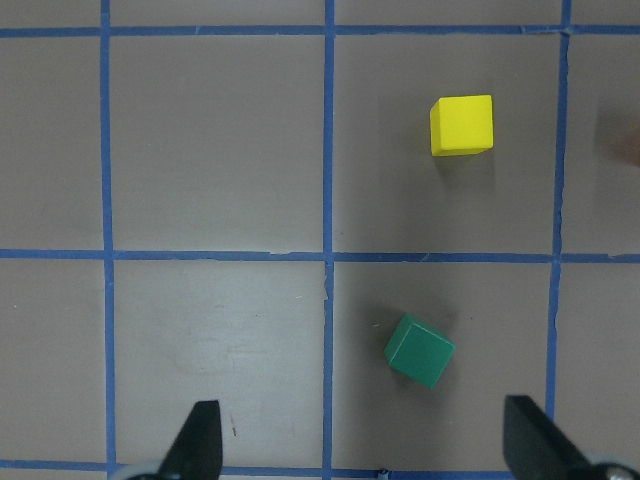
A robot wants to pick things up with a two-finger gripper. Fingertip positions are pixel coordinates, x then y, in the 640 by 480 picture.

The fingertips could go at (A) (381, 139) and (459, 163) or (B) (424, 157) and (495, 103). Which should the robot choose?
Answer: B

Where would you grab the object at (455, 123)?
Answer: [[456, 94], [459, 163]]

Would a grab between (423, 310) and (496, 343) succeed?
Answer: No

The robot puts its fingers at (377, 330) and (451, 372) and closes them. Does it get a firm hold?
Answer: Yes

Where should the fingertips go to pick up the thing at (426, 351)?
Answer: [[380, 329], [450, 368]]

